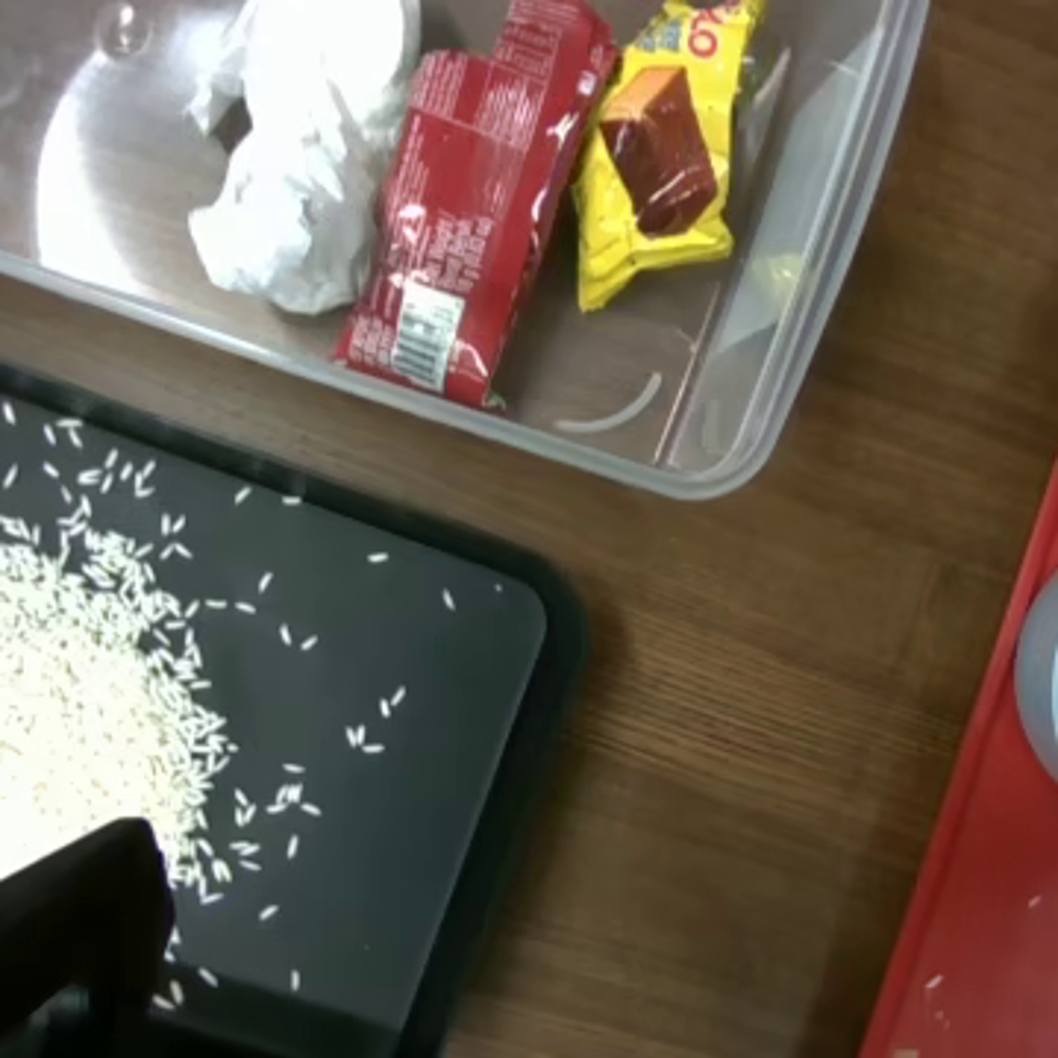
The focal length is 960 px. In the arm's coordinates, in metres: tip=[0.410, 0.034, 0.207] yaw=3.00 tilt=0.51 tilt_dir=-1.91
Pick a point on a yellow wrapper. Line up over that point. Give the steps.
Yellow wrapper: pixel (656, 151)
Where the gripper would land: (558, 668)
Error right in the picture: about 0.024 m
Error up in the picture: about 0.151 m
Picture right, in the arm's axes = (cos(yaw), sin(yaw)) = (cos(3.00), sin(3.00)) = (-0.990, 0.141)
Picture up, in the arm's axes = (-sin(yaw), cos(yaw)) = (-0.141, -0.990)
Move = error right * picture right + error up * picture up = 0.024 * (-0.990, 0.141) + 0.151 * (-0.141, -0.990) = (-0.045, -0.146) m
Goal = tip + move = (0.410, 0.034) + (-0.045, -0.146) = (0.365, -0.112) m
Distance to move = sqrt((-0.045)^2 + (-0.146)^2) = 0.153 m
Lined up before the move (within 0.02 m)? 0.153 >= 0.02, so no
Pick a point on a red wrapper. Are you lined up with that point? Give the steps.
Red wrapper: pixel (501, 107)
Where the gripper would land: (558, 668)
Error right in the picture: about -0.020 m
Error up in the picture: about 0.157 m
Picture right, in the arm's axes = (cos(yaw), sin(yaw)) = (cos(3.00), sin(3.00)) = (-0.990, 0.141)
Picture up, in the arm's axes = (-sin(yaw), cos(yaw)) = (-0.141, -0.990)
Move = error right * picture right + error up * picture up = -0.020 * (-0.990, 0.141) + 0.157 * (-0.141, -0.990) = (-0.002, -0.158) m
Goal = tip + move = (0.410, 0.034) + (-0.002, -0.158) = (0.408, -0.124) m
Distance to move = sqrt((-0.002)^2 + (-0.158)^2) = 0.158 m
Lined up (within 0.02 m)? 0.158 >= 0.02, so no
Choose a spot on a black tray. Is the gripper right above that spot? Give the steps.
Black tray: pixel (389, 886)
Where the gripper would land: (558, 668)
Error right in the picture: about -0.052 m
Error up in the picture: about -0.068 m
Picture right, in the arm's axes = (cos(yaw), sin(yaw)) = (cos(3.00), sin(3.00)) = (-0.990, 0.141)
Picture up, in the arm's axes = (-sin(yaw), cos(yaw)) = (-0.141, -0.990)
Move = error right * picture right + error up * picture up = -0.052 * (-0.990, 0.141) + (-0.068) * (-0.141, -0.990) = (0.061, 0.060) m
Goal = tip + move = (0.410, 0.034) + (0.061, 0.060) = (0.471, 0.094) m
Distance to move = sqrt(0.061^2 + 0.060^2) = 0.086 m
Lined up (within 0.02 m)? 0.086 >= 0.02, so no
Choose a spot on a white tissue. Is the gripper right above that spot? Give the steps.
White tissue: pixel (318, 57)
Where the gripper would land: (558, 668)
Error right in the picture: about -0.070 m
Error up in the picture: about 0.170 m
Picture right, in the arm's axes = (cos(yaw), sin(yaw)) = (cos(3.00), sin(3.00)) = (-0.990, 0.141)
Picture up, in the arm's axes = (-sin(yaw), cos(yaw)) = (-0.141, -0.990)
Move = error right * picture right + error up * picture up = -0.070 * (-0.990, 0.141) + 0.170 * (-0.141, -0.990) = (0.045, -0.178) m
Goal = tip + move = (0.410, 0.034) + (0.045, -0.178) = (0.455, -0.144) m
Distance to move = sqrt(0.045^2 + (-0.178)^2) = 0.184 m
Lined up (within 0.02 m)? 0.184 >= 0.02, so no
